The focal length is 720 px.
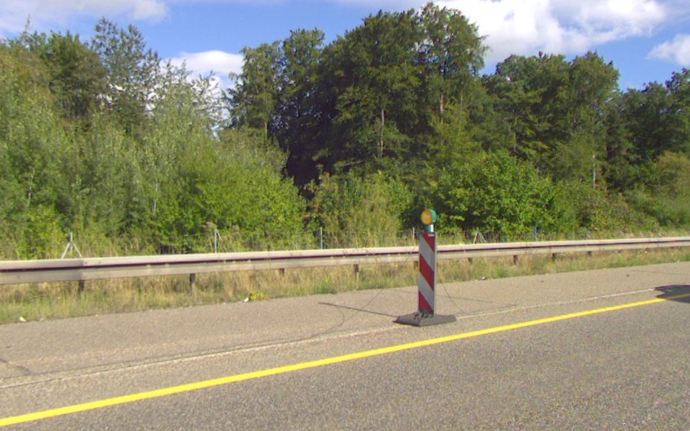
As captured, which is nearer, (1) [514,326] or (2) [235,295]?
(1) [514,326]

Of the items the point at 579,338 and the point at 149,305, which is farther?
the point at 149,305

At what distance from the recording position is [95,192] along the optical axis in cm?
2468

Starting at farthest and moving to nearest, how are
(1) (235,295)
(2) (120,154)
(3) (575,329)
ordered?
(2) (120,154) → (1) (235,295) → (3) (575,329)

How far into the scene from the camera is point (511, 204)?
31236mm

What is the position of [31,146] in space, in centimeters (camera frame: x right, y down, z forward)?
(-1182, -250, 2607)

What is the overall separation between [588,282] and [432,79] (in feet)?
217

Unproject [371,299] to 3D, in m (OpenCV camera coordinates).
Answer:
(0.41, 1.31, 11.84)

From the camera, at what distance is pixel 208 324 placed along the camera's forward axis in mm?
8916

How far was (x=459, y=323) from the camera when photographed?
31.8 feet

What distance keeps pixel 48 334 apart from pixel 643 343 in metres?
6.78

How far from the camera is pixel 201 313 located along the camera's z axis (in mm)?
9968

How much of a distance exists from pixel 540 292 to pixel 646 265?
912 centimetres

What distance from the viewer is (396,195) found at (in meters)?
30.2

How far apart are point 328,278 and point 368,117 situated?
6549 cm

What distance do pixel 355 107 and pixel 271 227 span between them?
5748 cm

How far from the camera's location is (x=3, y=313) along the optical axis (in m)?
8.91

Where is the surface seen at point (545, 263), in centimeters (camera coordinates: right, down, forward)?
(493, 114, 1867)

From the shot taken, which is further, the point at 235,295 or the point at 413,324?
the point at 235,295

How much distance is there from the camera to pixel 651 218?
42.9m

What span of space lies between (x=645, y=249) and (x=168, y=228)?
1549 cm

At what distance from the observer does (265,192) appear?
24.5 meters

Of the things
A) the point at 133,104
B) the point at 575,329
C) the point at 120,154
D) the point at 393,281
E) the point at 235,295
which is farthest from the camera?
the point at 133,104
